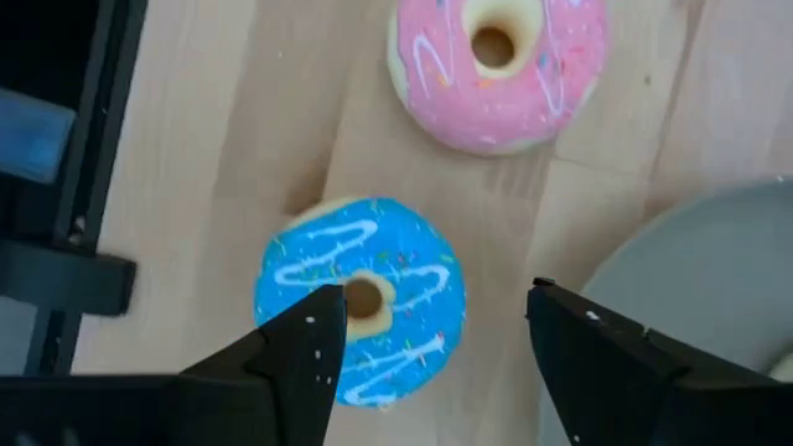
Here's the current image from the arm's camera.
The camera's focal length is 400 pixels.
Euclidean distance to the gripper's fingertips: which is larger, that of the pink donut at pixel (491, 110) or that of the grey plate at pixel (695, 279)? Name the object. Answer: The grey plate.
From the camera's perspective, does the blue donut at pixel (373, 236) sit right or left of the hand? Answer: Left.
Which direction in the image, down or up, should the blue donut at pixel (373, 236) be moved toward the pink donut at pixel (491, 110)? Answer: Up.
